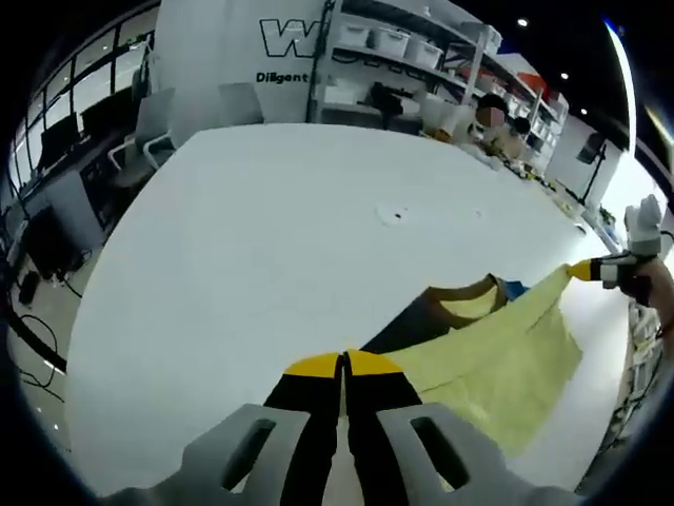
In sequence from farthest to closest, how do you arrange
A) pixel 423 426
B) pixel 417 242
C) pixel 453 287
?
pixel 417 242 > pixel 453 287 > pixel 423 426

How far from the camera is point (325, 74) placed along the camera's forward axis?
1.309 m

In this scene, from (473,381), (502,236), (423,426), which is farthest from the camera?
(502,236)

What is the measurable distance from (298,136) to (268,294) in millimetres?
538

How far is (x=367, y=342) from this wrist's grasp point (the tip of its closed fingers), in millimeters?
76

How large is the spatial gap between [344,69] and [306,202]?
238.4 cm

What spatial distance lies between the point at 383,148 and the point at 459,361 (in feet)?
1.960

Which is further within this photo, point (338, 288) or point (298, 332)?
point (338, 288)

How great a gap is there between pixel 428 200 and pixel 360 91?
2043 millimetres

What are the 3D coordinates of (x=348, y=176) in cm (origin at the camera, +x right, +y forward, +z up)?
(1.2, 41.7, 15.0)

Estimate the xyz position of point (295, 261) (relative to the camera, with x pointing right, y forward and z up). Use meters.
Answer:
(-0.052, 0.245, -0.009)

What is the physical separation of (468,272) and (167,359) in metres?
0.365

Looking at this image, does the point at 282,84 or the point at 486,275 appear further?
the point at 282,84

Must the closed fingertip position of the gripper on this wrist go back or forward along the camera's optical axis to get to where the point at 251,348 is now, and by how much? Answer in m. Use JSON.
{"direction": "forward", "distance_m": 0.044}

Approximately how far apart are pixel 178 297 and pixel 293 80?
2413 mm

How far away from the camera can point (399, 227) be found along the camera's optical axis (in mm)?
321

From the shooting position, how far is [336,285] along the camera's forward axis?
9.08 inches

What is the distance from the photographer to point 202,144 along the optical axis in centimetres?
49.6

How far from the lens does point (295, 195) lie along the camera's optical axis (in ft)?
1.122

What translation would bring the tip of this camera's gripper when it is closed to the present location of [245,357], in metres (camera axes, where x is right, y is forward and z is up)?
(-0.078, 0.036, -0.037)

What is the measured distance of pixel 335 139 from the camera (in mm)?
594

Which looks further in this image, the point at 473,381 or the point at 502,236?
the point at 502,236

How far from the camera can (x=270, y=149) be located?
19.00 inches

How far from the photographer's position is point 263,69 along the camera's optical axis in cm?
153.6

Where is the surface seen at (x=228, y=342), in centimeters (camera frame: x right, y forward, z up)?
(-10.0, 16.7, -7.8)

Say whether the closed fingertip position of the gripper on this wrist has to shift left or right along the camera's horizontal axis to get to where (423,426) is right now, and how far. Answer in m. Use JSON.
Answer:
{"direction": "right", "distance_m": 0.028}

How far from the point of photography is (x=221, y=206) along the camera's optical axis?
0.982 feet
